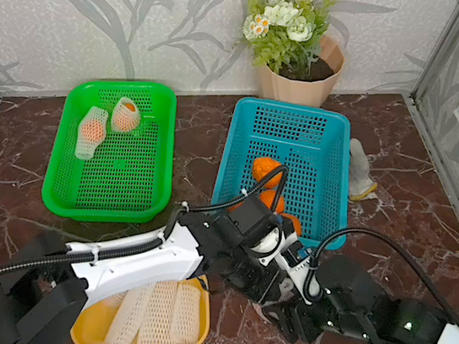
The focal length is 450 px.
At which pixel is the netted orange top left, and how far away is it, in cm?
(93, 126), 106.9 cm
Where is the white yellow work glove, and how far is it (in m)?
(363, 185), 1.040 m
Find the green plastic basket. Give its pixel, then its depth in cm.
(131, 175), 105.4 cm
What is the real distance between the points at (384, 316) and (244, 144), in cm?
55.4
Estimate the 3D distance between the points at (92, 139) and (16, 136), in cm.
22.5
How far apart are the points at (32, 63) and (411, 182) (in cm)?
99.2
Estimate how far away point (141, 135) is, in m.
1.13
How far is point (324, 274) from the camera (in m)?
0.64
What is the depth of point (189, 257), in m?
0.57
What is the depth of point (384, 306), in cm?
62.0
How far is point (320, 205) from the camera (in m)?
1.00
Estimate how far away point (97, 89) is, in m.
1.12
